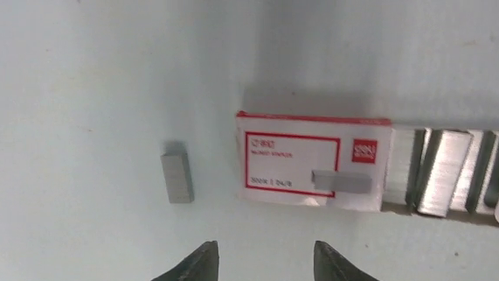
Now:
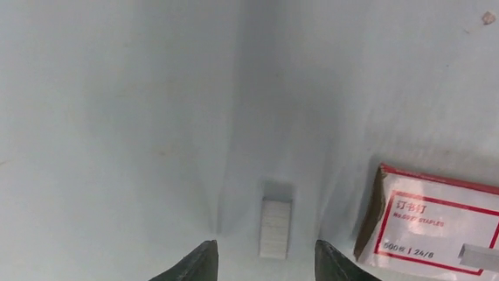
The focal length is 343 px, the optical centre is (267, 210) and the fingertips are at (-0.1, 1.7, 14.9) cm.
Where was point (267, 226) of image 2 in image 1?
[170, 177]
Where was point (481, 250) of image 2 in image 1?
[328, 174]
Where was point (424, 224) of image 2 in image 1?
[276, 157]
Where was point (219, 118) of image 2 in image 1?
[120, 96]
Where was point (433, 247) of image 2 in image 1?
[288, 176]
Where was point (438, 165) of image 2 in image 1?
[289, 104]
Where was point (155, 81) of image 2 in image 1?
[72, 75]
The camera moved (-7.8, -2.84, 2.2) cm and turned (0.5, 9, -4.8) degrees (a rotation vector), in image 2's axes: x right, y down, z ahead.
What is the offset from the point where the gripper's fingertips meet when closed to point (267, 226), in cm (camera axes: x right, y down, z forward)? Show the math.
In image 1: (170, 177)
Lens distortion: small
Without the rotation = (170, 177) rotated by (-0.5, -9, 4.8) degrees = (112, 167)
Parallax in x = 112 − 267 = -155 px
Pixels from centre = 112 − 267 = -155 px
Depth = (focal length × move right − pixels from centre × move ahead) ÷ parallax = (343 × (-7.8) − (-155) × 2.2) ÷ (-155) = (-2675.4 − (-341)) ÷ (-155) = -2334.4 ÷ (-155) = 15.1 cm
Right of the camera = (x − centre x) × depth ÷ focal length = (267 − 267) × 15.1 ÷ 343 = 0.0 cm
Down from the camera = (y − centre y) × depth ÷ focal length = (226 − 210) × 15.1 ÷ 343 = 0.7 cm
Offset = (right, down, depth) − fingertips = (0.0, 0.7, 15.1) − (-0.1, 1.7, 14.9) = (0.1, -1.0, 0.2) cm
If I closed now, would that point be between the fingertips? maybe
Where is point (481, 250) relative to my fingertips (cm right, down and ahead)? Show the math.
In image 1: (328, 174)
Lens distortion: small
Without the rotation = (328, 174) rotated by (-0.5, -9, 4.8) degrees = (276, 180)
Parallax in x = 276 − 481 = -205 px
Pixels from centre = 276 − 267 = 9 px
Depth = (focal length × move right − pixels from centre × move ahead) ÷ parallax = (343 × (-7.8) − 9 × 2.2) ÷ (-205) = (-2675.4 − 19.8) ÷ (-205) = -2695.2 ÷ (-205) = 13.1 cm
Right of the camera = (x − centre x) × depth ÷ focal length = (481 − 267) × 13.1 ÷ 343 = 8.2 cm
Down from the camera = (y − centre y) × depth ÷ focal length = (250 − 210) × 13.1 ÷ 343 = 1.5 cm
Offset = (right, down, depth) − fingertips = (8.2, 1.5, 13.1) − (-0.1, 1.7, 14.9) = (8.3, -0.2, -1.8) cm
If I closed now, would that point be between the fingertips? no
